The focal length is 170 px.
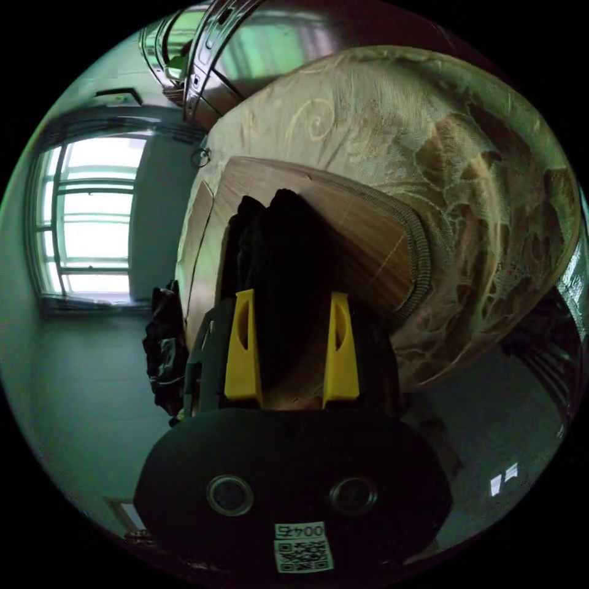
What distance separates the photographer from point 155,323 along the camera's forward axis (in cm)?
113.1

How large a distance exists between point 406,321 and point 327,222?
142mm

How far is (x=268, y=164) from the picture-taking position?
1.019 feet

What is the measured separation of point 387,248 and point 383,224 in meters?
0.024

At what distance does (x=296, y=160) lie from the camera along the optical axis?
23.7 centimetres

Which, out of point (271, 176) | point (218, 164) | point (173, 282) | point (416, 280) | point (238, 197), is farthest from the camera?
point (173, 282)

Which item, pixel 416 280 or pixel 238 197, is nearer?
pixel 416 280

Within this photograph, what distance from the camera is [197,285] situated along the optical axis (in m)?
0.733

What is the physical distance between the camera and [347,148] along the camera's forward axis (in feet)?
0.522

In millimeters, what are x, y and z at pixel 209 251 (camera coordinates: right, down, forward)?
(-340, -190, 603)

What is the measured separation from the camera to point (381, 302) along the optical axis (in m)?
0.151

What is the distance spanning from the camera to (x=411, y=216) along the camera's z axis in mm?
121

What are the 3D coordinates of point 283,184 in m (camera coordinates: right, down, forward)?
(-0.024, -0.205, 0.265)

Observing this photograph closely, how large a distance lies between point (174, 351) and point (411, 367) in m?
1.329

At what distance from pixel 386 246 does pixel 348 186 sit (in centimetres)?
8.9

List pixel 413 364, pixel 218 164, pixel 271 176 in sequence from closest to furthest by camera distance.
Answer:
1. pixel 413 364
2. pixel 271 176
3. pixel 218 164

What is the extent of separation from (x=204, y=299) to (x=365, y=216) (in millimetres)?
656

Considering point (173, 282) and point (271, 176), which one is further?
point (173, 282)

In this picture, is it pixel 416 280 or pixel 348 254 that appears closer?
pixel 416 280

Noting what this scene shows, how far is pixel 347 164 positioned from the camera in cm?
16.5

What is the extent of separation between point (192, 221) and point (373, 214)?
1203 millimetres

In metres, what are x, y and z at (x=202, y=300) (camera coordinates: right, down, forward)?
(-0.396, -0.003, 0.656)

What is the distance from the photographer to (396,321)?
14.5 centimetres
